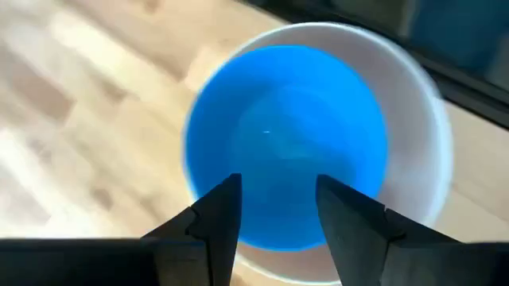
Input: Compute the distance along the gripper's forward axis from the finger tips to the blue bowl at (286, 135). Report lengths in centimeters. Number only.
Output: 7.5
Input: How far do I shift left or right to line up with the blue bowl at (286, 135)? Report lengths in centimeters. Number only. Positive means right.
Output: 1.1
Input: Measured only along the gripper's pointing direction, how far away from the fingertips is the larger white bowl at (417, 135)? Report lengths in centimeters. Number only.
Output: 4.5
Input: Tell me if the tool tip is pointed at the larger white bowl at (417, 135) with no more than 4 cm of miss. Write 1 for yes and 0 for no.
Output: 0
